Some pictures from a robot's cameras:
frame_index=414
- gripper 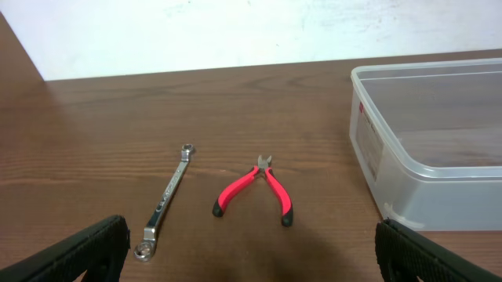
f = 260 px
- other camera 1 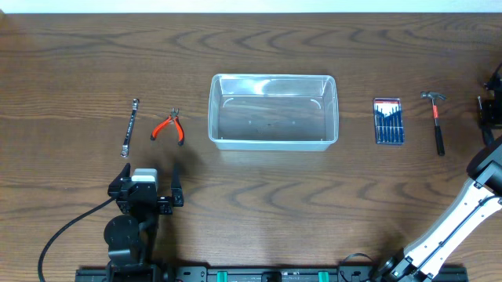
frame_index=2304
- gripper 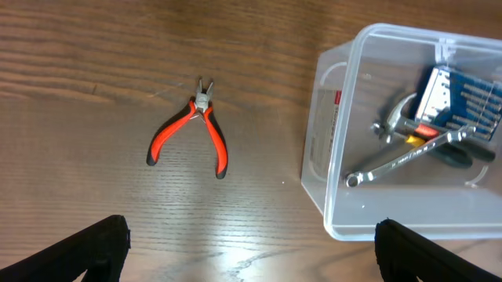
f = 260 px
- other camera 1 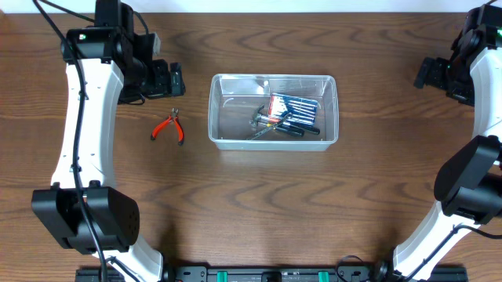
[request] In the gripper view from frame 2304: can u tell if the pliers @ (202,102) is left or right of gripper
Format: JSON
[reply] {"answer": "left"}
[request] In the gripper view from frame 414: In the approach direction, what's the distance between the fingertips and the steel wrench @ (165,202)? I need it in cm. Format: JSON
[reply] {"answer_cm": 16.4}
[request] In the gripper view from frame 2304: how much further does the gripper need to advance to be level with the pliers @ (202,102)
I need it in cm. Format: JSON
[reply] {"answer_cm": 18.8}
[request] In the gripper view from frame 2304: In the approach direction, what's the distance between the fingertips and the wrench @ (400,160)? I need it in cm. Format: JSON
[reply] {"answer_cm": 20.2}
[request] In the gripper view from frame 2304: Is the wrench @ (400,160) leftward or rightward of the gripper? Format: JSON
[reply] {"answer": "right"}
